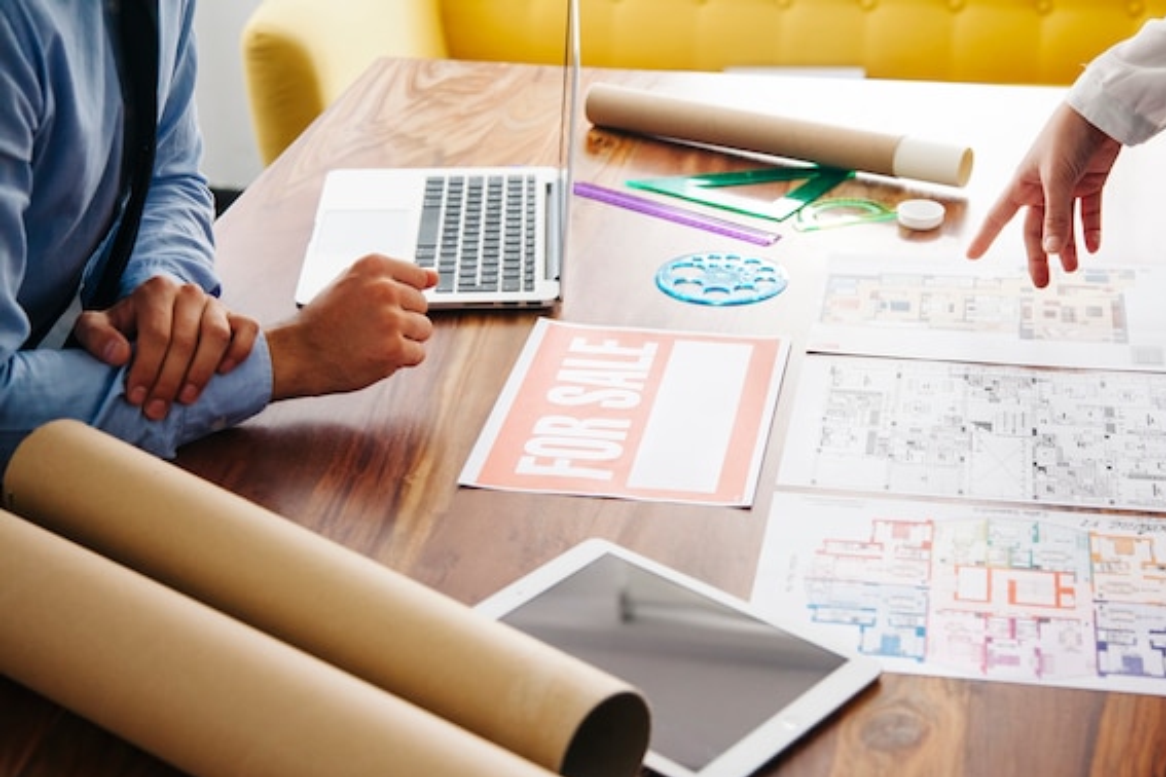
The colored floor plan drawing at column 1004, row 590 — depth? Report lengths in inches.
62.9 in
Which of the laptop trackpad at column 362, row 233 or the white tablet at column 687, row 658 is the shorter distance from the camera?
the white tablet
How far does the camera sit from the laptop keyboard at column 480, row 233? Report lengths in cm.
205.1 cm
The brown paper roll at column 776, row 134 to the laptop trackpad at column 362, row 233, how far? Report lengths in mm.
378 mm
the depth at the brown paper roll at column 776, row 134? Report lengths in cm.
218.6 cm
